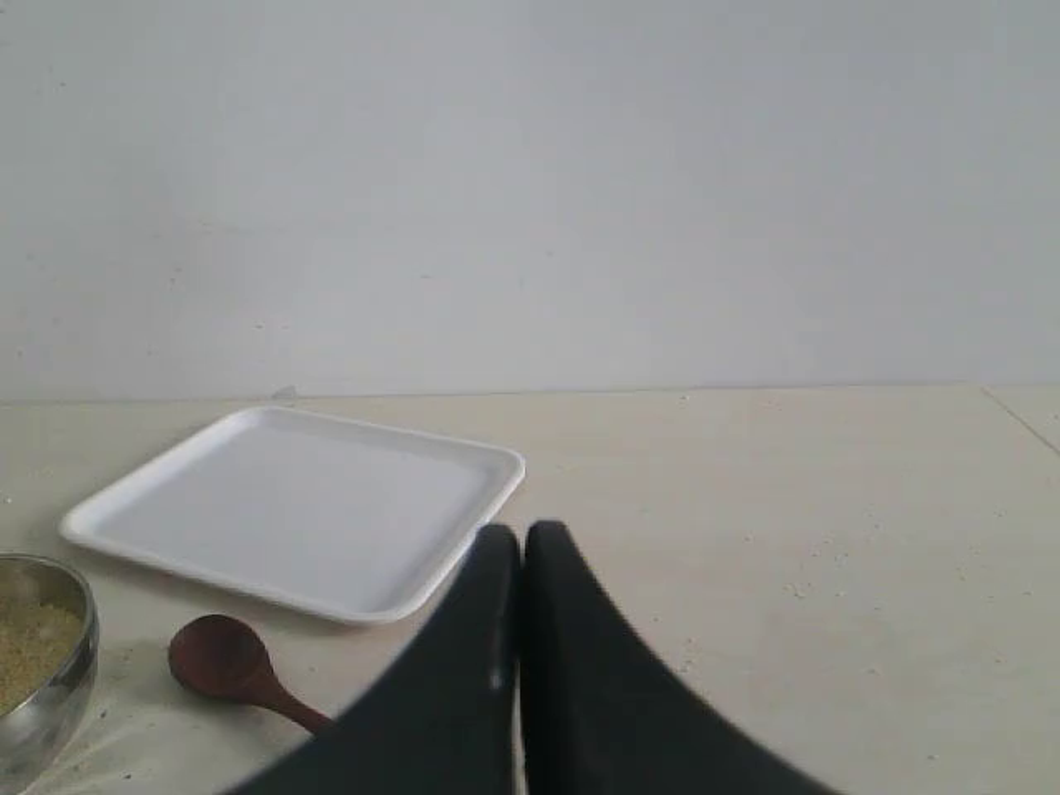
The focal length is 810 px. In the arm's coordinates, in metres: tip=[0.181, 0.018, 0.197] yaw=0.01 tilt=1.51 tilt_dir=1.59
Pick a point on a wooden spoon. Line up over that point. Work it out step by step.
Wooden spoon: pixel (221, 658)
Where the gripper would land: below the image
Error right in the image ~ -0.159 m
Error up in the image ~ 0.216 m
Image right, in the arm's axes = (cos(yaw), sin(yaw)) = (cos(0.01), sin(0.01)) = (1.000, 0.010)
Image up, in the arm's axes = (-sin(yaw), cos(yaw)) = (-0.010, 1.000)
Move = error right * image right + error up * image up = -0.159 * (1.000, 0.010) + 0.216 * (-0.010, 1.000) = (-0.161, 0.214) m
New position = tip + move = (0.181, 0.018) + (-0.161, 0.214) = (0.020, 0.232) m
Length of the move = sqrt((-0.161)**2 + 0.214**2) = 0.268 m
Lined up already (within 0.02 m)? 0.268 >= 0.02, so no
